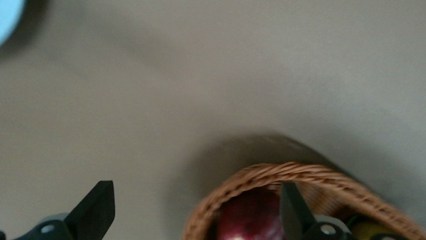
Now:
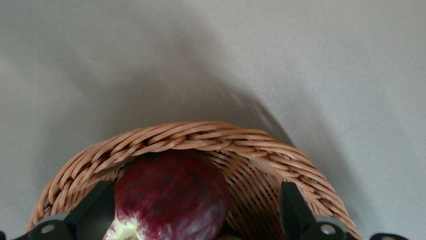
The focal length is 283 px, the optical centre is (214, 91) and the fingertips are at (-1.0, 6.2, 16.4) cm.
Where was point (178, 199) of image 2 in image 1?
[256, 219]
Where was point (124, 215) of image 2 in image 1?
[230, 237]
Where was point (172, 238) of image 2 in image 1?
out of view
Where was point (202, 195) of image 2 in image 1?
[269, 213]
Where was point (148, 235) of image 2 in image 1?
out of view
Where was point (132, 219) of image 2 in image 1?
[236, 238]
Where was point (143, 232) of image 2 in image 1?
out of view
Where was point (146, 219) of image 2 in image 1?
[244, 235]
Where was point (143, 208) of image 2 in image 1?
[240, 231]
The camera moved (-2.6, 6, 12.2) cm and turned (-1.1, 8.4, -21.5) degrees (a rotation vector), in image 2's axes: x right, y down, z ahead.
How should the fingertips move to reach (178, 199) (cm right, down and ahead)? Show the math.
Match in image 1: (256, 219)
Lens distortion: small, but the point shifts too little to triangulate reliably
Estimated depth ≈ 17.6 cm
Right of the camera = (x - centre x) * depth / focal length = (178 - 214) * 17.6 / 283 = -2.2 cm
Down from the camera = (y - centre y) * depth / focal length = (199 - 91) * 17.6 / 283 = 6.7 cm
From the fingertips = (right, down, depth) - fingertips = (-2.2, 6.7, 17.6) - (-1.0, 6.2, 16.4) = (-1.2, 0.5, 1.2) cm
If I closed now, would that point be between the fingertips? maybe
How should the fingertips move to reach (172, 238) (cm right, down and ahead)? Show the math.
Match in image 1: out of view, so can't triangulate
Estimated depth ≈ 17.0 cm
Right of the camera = (x - centre x) * depth / focal length = (172 - 214) * 17.0 / 283 = -2.5 cm
Down from the camera = (y - centre y) * depth / focal length = (238 - 91) * 17.0 / 283 = 8.8 cm
From the fingertips = (right, down, depth) - fingertips = (-2.5, 8.8, 17.0) - (-1.0, 6.2, 16.4) = (-1.5, 2.6, 0.6) cm
If I closed now, would that point be between the fingertips? no
